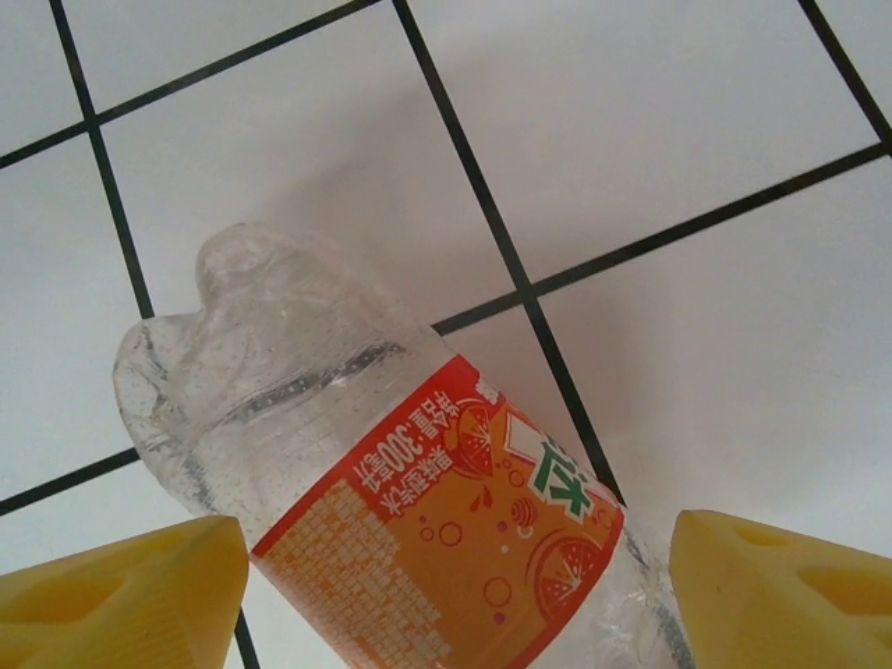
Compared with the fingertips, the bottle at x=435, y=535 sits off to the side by 0.4 centimetres left.
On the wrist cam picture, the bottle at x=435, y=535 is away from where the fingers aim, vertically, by 0.3 centimetres up.
